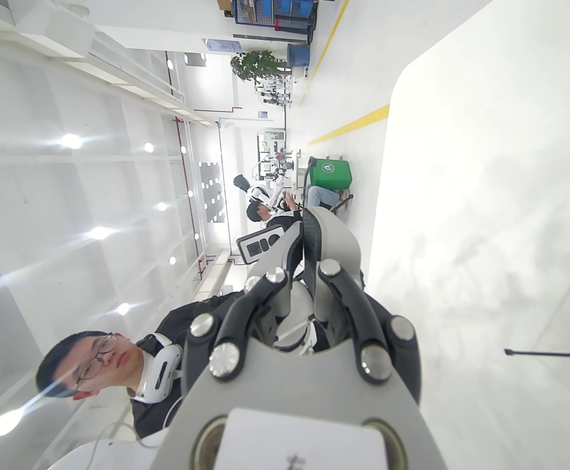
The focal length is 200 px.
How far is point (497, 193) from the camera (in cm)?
20.9
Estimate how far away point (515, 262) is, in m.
0.192
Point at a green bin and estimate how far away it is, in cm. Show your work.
Pixel: (333, 175)
Endpoints: (309, 173), (351, 176)
Size in pixels = sqrt((351 - 309)^2 + (176 - 173)^2) = 42 px
Real size: about 49.4 cm
Depth = focal length * real size / size in pixels = 200 * 49.4 / 42 = 235.2 cm
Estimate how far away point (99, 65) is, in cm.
368.1
